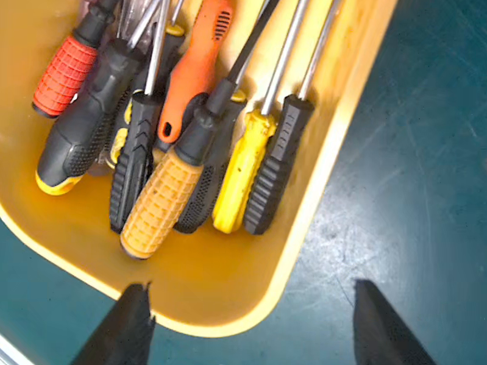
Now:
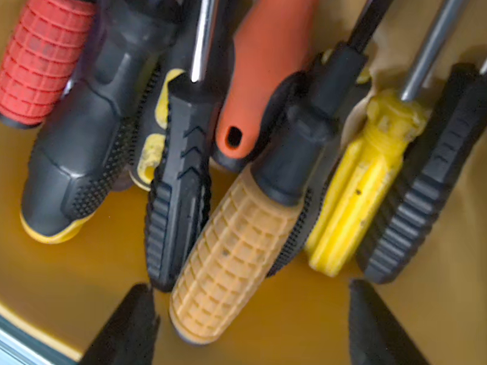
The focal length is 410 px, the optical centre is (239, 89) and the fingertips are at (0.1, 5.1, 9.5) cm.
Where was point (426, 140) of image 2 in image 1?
[274, 137]
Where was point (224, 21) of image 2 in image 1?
[165, 65]
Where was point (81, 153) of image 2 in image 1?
[79, 130]
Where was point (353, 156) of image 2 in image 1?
[237, 148]
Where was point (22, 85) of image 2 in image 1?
[51, 90]
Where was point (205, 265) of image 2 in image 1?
[143, 202]
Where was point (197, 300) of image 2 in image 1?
[136, 224]
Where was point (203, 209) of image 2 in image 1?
[147, 174]
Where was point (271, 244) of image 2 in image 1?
[181, 188]
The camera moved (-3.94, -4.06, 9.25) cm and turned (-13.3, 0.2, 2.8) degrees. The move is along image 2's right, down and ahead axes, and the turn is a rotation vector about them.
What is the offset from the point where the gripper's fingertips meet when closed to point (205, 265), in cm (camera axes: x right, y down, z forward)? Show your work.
Match in image 1: (143, 202)
Lens distortion: small
Without the rotation = (143, 202) rotated by (13.3, -0.2, -2.8) degrees = (148, 109)
Disparity in y = 109 − 265 = -156 px
Pixels from centre = 109 − 89 = 20 px
Depth = (focal length × move down − pixels from centre × move ahead) ÷ disparity = (410 × (-4.06) − 20 × 9.25) ÷ (-156) = (-1664.6 − 185) ÷ (-156) = -1849.6 ÷ (-156) = 11.9 cm
Right of the camera ≈ -1.0 cm
Down from the camera ≈ 4.7 cm
Offset = (right, down, depth) − fingertips = (-1.0, 4.7, 11.9) − (0.1, 5.1, 9.5) = (-1.1, -0.4, 2.4) cm
Between the fingers? no
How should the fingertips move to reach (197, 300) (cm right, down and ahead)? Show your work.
Match in image 1: (136, 224)
Lens distortion: small
Without the rotation = (136, 224) rotated by (13.3, -0.2, -2.8) degrees = (144, 129)
Disparity in y = 129 − 300 = -171 px
Pixels from centre = 129 − 89 = 40 px
Depth = (focal length × move down − pixels from centre × move ahead) ÷ disparity = (410 × (-4.06) − 40 × 9.25) ÷ (-171) = (-1664.6 − 370) ÷ (-171) = -2034.6 ÷ (-171) = 11.9 cm
Right of the camera ≈ -1.2 cm
Down from the camera ≈ 5.7 cm
Offset = (right, down, depth) − fingertips = (-1.2, 5.7, 11.9) − (0.1, 5.1, 9.5) = (-1.3, 0.6, 2.4) cm
Between the fingers? no
